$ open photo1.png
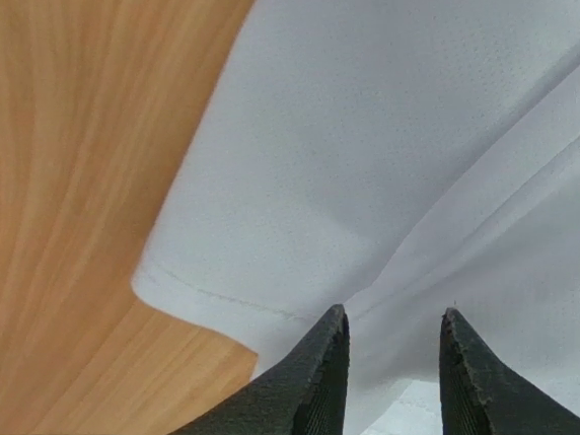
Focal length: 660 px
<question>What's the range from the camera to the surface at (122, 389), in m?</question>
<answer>Looks like 0.271 m.</answer>
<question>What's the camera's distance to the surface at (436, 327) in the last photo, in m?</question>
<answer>0.170 m.</answer>
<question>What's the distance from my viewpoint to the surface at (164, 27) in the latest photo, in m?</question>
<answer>It's 0.168 m away.</answer>
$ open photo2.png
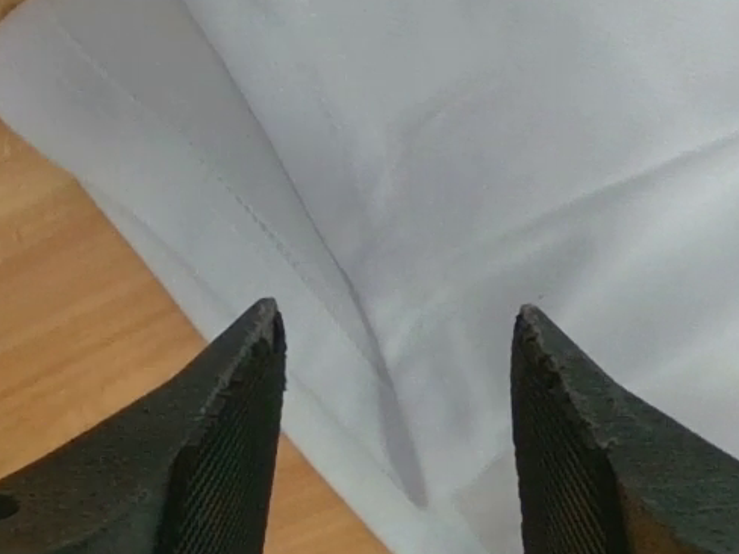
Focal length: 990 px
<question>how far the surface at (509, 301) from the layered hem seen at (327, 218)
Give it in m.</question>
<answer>Somewhere around 0.044 m.</answer>
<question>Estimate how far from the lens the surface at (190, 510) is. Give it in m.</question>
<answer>Estimated at 0.086 m.</answer>
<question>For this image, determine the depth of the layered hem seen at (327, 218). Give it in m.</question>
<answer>The camera is 0.197 m from the layered hem seen at (327, 218).</answer>
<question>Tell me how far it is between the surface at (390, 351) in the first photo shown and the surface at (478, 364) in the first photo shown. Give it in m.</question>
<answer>My estimate is 0.080 m.</answer>
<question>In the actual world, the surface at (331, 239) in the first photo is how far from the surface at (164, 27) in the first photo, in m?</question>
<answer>It comes to 0.068 m.</answer>
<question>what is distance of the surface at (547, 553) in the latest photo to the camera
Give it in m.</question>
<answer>Looks like 0.114 m.</answer>
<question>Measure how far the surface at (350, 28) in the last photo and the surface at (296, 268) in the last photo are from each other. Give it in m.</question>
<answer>0.051 m</answer>
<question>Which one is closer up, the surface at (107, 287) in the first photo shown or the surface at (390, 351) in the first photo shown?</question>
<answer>Should be the surface at (390, 351) in the first photo shown.</answer>
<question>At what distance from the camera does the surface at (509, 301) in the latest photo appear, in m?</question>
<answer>That's 0.211 m.</answer>
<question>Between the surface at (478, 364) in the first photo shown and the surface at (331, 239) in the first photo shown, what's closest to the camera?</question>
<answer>The surface at (478, 364) in the first photo shown is closer to the camera.</answer>
